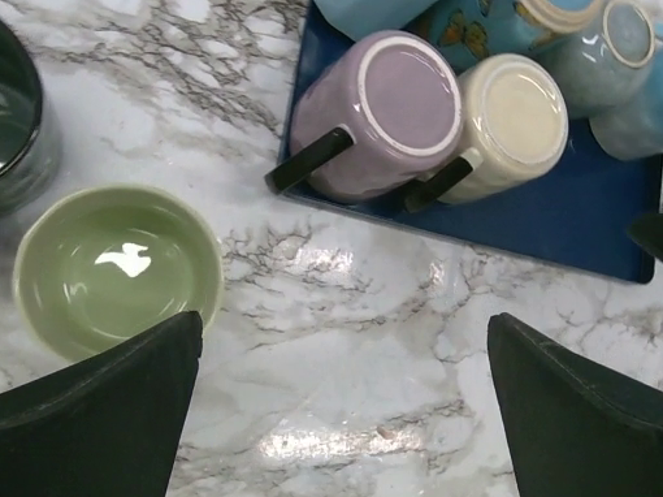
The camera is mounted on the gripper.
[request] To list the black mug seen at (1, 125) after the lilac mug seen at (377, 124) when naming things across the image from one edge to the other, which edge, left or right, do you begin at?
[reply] right
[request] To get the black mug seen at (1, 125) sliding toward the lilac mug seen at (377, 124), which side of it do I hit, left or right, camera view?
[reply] left
